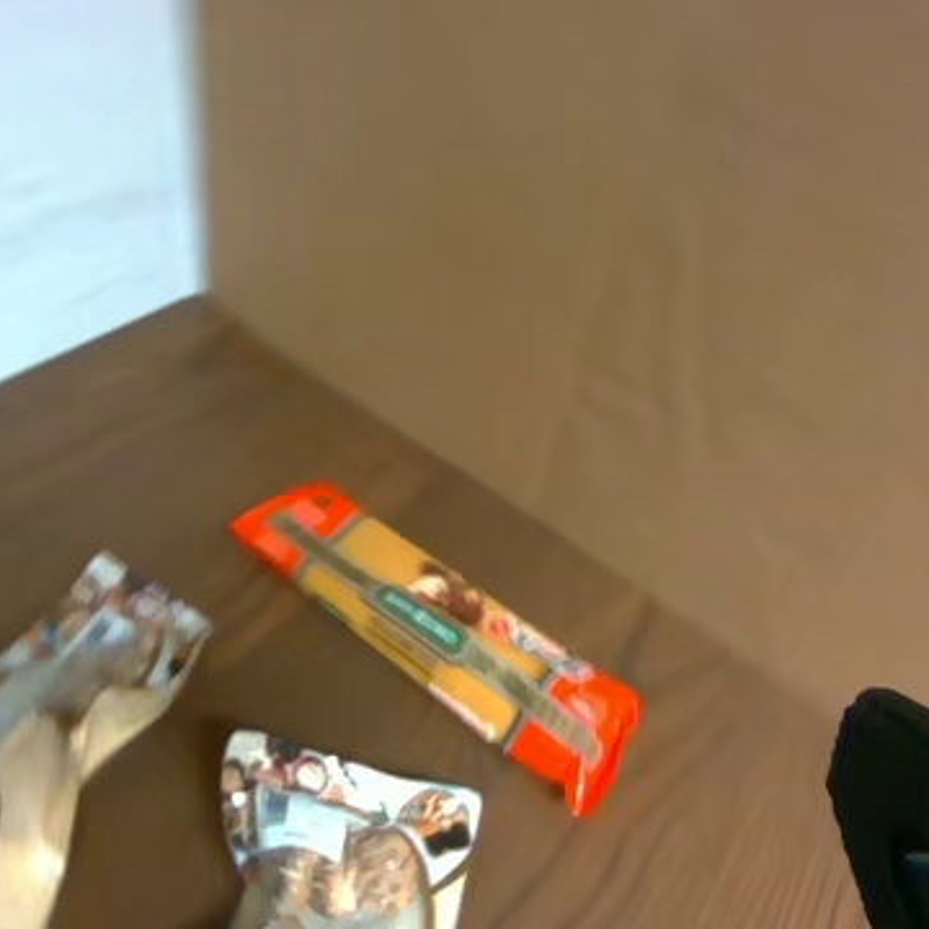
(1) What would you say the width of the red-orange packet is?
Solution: roughly 73 mm
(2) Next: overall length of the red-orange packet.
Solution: roughly 294 mm
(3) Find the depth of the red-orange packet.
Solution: roughly 518 mm
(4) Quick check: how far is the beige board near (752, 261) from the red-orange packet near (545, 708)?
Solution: roughly 288 mm
